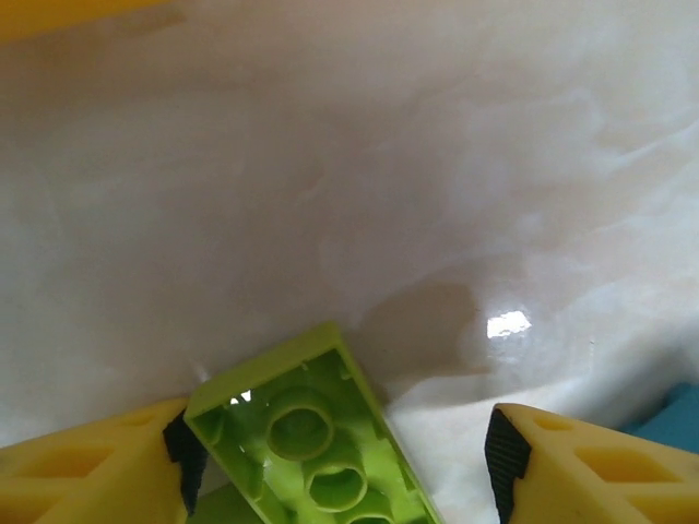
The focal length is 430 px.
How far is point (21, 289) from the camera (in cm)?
8.0
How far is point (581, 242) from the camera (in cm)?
9.3
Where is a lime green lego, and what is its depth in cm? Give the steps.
Position in the image: (292, 425)
Opposite edges: (242, 494), (383, 420)
Span in the image = sqrt((383 - 242)**2 + (494 - 420)**2) = 159 px
Real span ~ 3.1 cm
Depth = focal length * real span / span in the image = 430 * 3.1 / 159 = 8.4 cm
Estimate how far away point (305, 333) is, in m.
0.089
